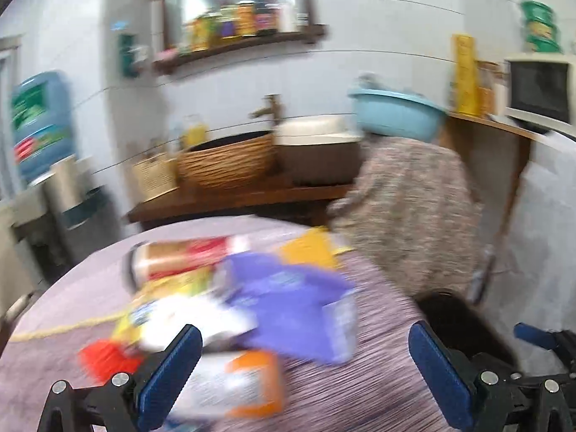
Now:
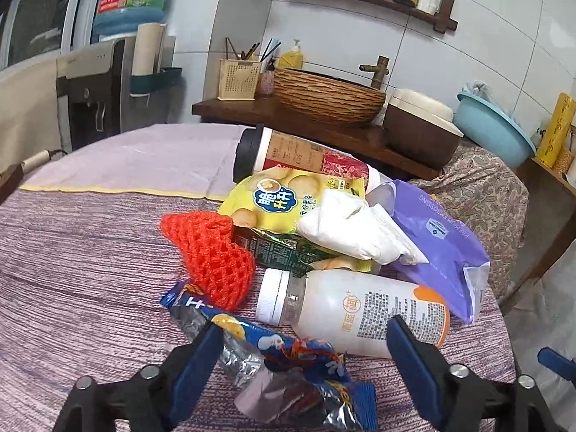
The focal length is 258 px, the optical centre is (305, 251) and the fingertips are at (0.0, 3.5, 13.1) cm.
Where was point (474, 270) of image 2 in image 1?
[335, 306]
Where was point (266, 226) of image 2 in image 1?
[135, 340]
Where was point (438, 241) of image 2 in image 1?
[289, 291]
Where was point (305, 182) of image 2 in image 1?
[162, 291]
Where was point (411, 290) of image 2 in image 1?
[226, 364]
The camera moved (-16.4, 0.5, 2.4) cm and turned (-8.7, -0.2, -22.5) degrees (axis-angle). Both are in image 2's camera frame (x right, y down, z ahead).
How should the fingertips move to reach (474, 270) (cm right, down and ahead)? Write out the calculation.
In image 1: (335, 306)
Lens distortion: too large to triangulate
Depth by eye ≈ 23.4 cm
Right of the camera ≈ 18.2 cm
Down from the camera ≈ 2.1 cm
From the fingertips = (right, down, depth) - fingertips = (18.2, 2.1, 23.4) - (0.0, 3.5, 13.1) = (18.2, -1.4, 10.3) cm
Is that point where the fingertips would close? no
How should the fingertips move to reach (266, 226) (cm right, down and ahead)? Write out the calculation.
In image 1: (135, 340)
Lens distortion: too large to triangulate
Depth by eye ≈ 19.8 cm
Right of the camera = (x - centre x) × depth / focal length = (266 - 305) × 19.8 / 258 = -3.0 cm
Down from the camera = (y - centre y) × depth / focal length = (226 - 251) × 19.8 / 258 = -1.9 cm
From the fingertips = (right, down, depth) - fingertips = (-3.0, -1.9, 19.8) - (0.0, 3.5, 13.1) = (-3.0, -5.4, 6.7) cm
Is that point where the fingertips would close? no
